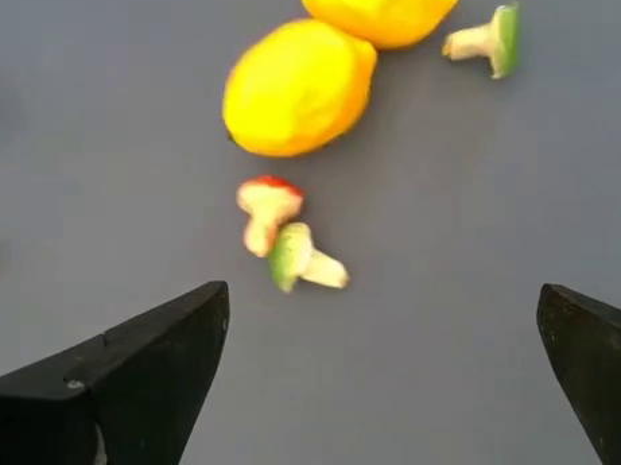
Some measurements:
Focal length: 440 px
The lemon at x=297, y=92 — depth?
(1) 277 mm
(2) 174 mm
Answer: (2) 174 mm
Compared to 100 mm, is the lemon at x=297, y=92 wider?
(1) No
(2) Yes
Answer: (1) No
